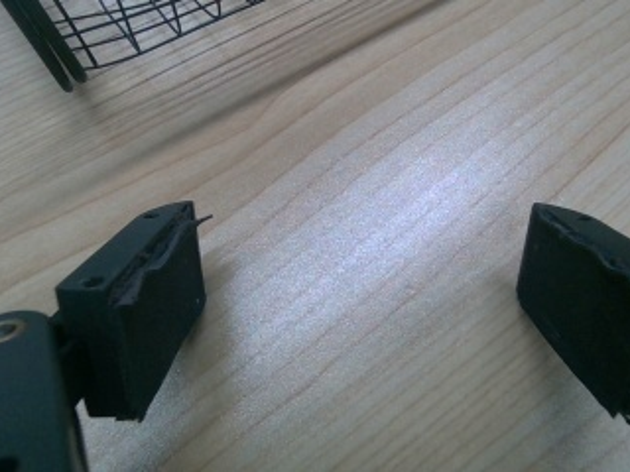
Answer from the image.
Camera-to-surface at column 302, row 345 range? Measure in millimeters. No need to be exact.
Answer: approx. 102 mm
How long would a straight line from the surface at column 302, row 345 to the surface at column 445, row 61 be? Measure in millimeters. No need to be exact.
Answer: approx. 102 mm
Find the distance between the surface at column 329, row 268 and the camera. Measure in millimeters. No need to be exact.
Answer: approx. 110 mm
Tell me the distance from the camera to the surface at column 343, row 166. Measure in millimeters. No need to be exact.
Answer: approx. 123 mm
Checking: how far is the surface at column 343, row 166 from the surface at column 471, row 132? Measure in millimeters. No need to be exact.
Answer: approx. 40 mm
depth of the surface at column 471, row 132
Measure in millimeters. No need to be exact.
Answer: approx. 126 mm
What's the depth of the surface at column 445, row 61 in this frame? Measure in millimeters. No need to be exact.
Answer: approx. 139 mm
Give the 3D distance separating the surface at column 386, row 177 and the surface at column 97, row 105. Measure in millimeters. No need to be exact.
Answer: approx. 92 mm
